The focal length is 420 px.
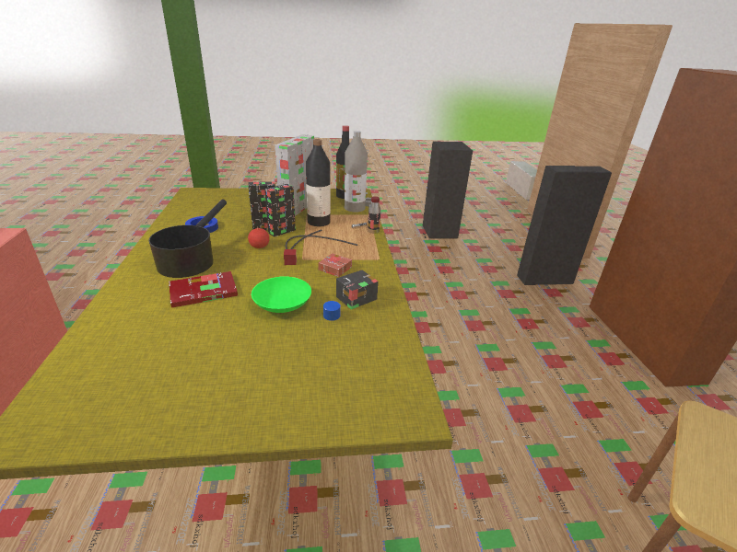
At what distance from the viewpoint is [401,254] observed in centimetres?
290.9

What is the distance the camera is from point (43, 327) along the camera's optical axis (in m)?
1.809

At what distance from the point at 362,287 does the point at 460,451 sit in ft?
2.761

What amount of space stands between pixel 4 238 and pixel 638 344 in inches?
109.81

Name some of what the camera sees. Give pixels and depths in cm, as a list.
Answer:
- cylinder (332, 310): 109.0 cm
- bottle (356, 174): 166.5 cm
- book (202, 289): 117.9 cm

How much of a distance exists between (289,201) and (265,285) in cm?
42.5

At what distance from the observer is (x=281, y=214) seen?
4.904 feet

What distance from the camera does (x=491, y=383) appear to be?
189.1 centimetres

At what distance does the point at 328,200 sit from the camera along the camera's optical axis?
157.5 centimetres

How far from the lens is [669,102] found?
186.6 centimetres

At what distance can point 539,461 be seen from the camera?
1558 mm

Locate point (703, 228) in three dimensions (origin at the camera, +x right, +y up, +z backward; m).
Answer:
(1.352, 0.192, -1.712)

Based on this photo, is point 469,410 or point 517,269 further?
point 517,269

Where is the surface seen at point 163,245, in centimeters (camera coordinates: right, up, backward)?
(-64.1, 9.7, -132.6)

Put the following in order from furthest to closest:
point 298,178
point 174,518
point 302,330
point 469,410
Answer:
point 469,410 → point 298,178 → point 174,518 → point 302,330

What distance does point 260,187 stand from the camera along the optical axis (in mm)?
1472

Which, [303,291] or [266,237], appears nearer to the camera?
[303,291]

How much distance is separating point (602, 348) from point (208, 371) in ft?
6.403
